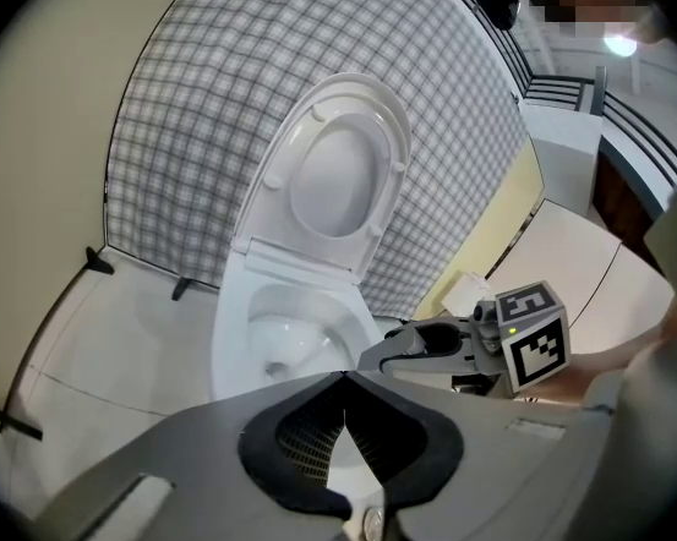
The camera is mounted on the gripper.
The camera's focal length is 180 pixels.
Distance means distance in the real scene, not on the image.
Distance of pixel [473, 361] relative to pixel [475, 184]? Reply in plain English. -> distance from pixel [475, 184] to pixel [473, 361] is roughly 1.128 metres
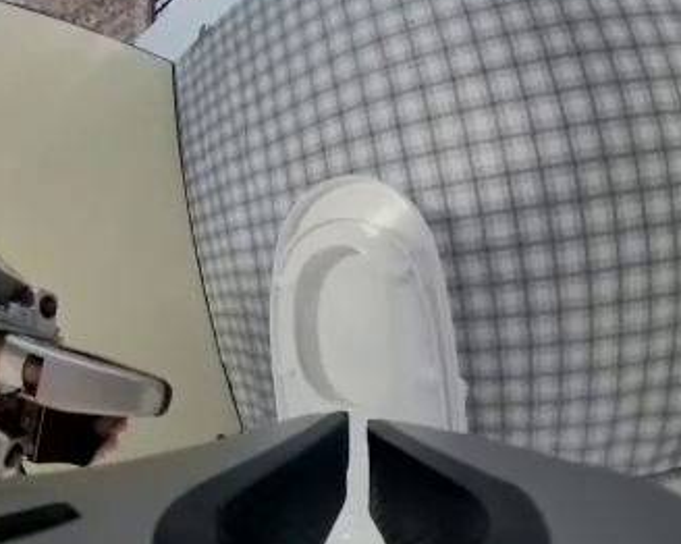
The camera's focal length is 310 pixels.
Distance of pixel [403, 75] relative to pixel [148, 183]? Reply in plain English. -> distance from pixel [148, 183] to pixel [403, 75] is roughly 1.001 metres
